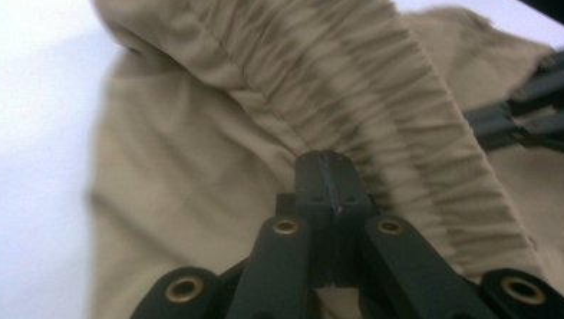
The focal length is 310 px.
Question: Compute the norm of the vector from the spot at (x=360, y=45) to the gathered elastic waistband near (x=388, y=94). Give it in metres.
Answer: About 0.016m

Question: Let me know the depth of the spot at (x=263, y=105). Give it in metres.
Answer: About 0.117m

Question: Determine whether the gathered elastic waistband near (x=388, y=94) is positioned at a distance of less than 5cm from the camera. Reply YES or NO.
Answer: NO

